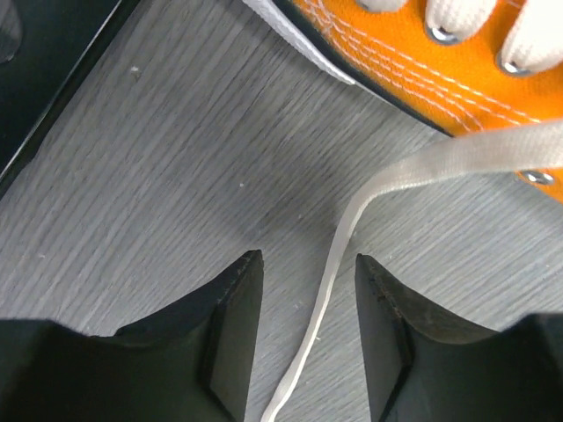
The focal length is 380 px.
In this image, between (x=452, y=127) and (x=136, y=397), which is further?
(x=452, y=127)

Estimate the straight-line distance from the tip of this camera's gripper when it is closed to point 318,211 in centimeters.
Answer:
1.9

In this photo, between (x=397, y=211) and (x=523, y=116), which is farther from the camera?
(x=397, y=211)

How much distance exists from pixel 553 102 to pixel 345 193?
3.07 inches

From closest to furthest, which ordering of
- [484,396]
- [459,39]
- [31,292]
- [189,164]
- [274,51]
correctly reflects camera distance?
1. [484,396]
2. [459,39]
3. [274,51]
4. [189,164]
5. [31,292]

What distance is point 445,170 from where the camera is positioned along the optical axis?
0.106 m

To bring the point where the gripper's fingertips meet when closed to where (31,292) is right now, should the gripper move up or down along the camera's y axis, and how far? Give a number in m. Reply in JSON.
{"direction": "down", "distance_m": 0.019}

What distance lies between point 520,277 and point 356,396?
105 mm

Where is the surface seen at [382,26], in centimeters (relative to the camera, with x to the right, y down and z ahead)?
(2.2, -4.0, 8.0)

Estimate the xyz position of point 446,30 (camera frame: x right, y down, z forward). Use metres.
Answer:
(0.033, -0.036, 0.073)

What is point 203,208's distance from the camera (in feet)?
0.505

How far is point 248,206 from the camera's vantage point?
5.96 inches

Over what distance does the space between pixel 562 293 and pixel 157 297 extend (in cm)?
18.3

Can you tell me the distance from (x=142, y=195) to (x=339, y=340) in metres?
0.111

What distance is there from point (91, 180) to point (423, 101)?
126 millimetres

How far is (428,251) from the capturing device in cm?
15.3

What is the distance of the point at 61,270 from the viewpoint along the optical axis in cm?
17.6

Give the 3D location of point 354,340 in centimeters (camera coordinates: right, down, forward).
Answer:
(3.6, 6.3, 18.2)

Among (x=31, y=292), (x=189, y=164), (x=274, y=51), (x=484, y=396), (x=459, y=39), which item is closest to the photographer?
(x=484, y=396)

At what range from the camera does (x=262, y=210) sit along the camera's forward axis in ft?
0.498

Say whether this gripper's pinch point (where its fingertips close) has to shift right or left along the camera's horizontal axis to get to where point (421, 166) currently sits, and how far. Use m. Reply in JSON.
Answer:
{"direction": "right", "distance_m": 0.037}

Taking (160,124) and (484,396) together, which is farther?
(160,124)

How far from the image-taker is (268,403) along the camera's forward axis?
0.210 metres

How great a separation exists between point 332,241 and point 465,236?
0.054 m

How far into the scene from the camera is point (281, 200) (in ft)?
0.489

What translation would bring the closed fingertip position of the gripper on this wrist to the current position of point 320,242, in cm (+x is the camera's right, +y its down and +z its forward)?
(0.7, -0.6, 0.7)

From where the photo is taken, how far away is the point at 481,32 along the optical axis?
0.238ft
